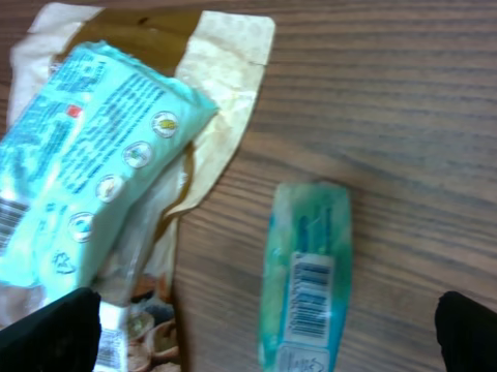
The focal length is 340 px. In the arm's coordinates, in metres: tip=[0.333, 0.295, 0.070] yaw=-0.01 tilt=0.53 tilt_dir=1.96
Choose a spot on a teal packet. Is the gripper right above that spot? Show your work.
Teal packet: at (308, 267)
Where the gripper would land: (294, 282)
Error right in the image ≈ 0.005 m
Error up in the image ≈ 0.006 m
Image right, in the arm's axes = (cos(yaw), sin(yaw)) = (cos(-0.01), sin(-0.01)) = (1.000, -0.010)
Image up, in the arm's axes = (-sin(yaw), cos(yaw)) = (0.010, 1.000)
Move = error right * image right + error up * image up = 0.005 * (1.000, -0.010) + 0.006 * (0.010, 1.000) = (0.005, 0.006) m
Goal = tip + move = (0.333, 0.295) + (0.005, 0.006) = (0.338, 0.301) m
Distance to move = sqrt(0.005^2 + 0.006^2) = 0.008 m
Lined up (within 0.02 m)? 0.008 < 0.02, so yes
